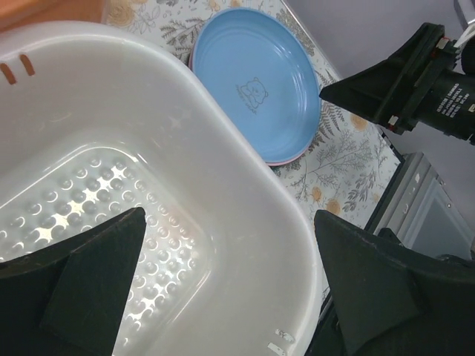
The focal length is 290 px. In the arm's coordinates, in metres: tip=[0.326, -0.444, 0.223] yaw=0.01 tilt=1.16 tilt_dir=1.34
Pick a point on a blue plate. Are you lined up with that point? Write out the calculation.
Blue plate: at (251, 63)
Going straight down, the gripper lands at: (146, 230)
Gap right in the image ≈ 0.113 m
Gap up in the image ≈ 0.220 m
Image right, in the arm's axes = (cos(yaw), sin(yaw)) = (cos(0.01), sin(0.01)) = (1.000, 0.010)
Image up, in the arm's axes = (-sin(yaw), cos(yaw)) = (-0.010, 1.000)
Move = gap right * image right + gap up * image up = 0.113 * (1.000, 0.010) + 0.220 * (-0.010, 1.000) = (0.111, 0.221) m
New position = tip + move = (0.326, -0.444) + (0.111, 0.221) = (0.437, -0.223) m
Length of the move = sqrt(0.111^2 + 0.221^2) = 0.247 m
Lined up (within 0.02 m)? 0.247 >= 0.02, so no
